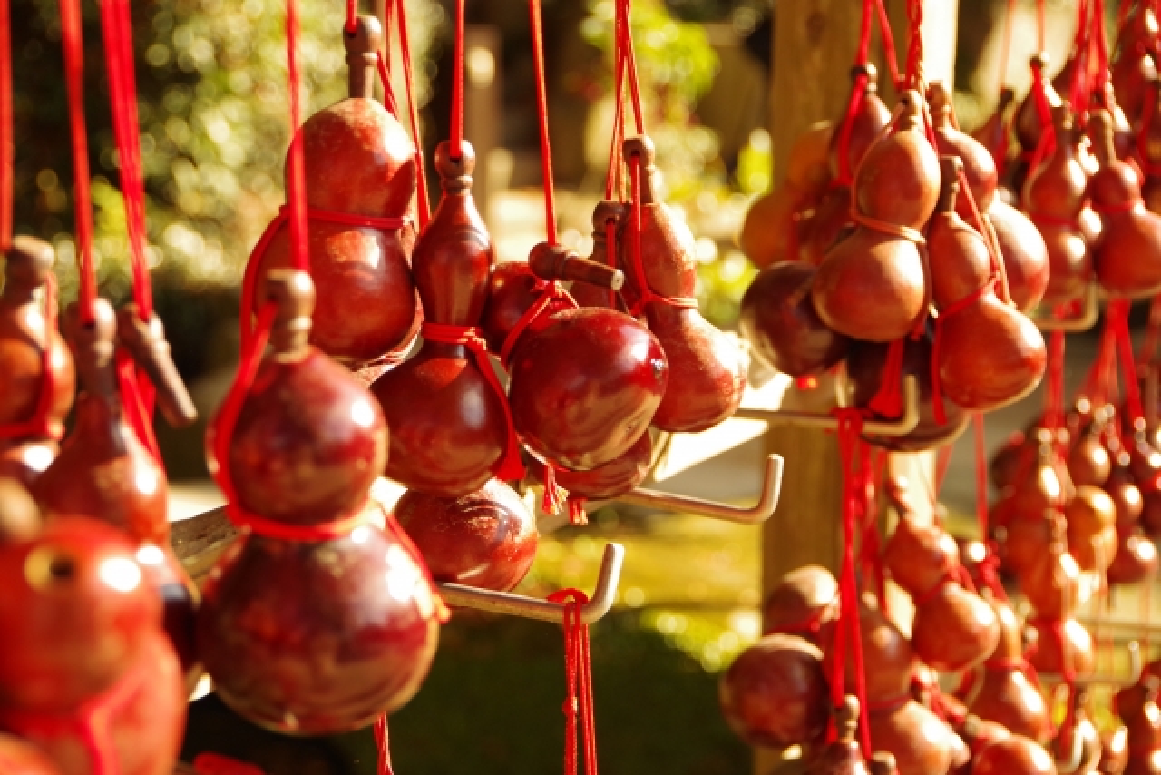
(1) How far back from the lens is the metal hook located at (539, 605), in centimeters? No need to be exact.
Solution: Approx. 51 centimeters.
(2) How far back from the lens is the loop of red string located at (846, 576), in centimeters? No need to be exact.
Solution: Approx. 65 centimeters.
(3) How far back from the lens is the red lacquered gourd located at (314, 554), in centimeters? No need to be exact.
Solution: Approx. 39 centimeters.
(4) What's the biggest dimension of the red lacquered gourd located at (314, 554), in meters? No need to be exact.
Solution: Approx. 0.09 meters.
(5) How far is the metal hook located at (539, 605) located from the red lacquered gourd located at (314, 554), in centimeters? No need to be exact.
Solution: Approx. 12 centimeters.
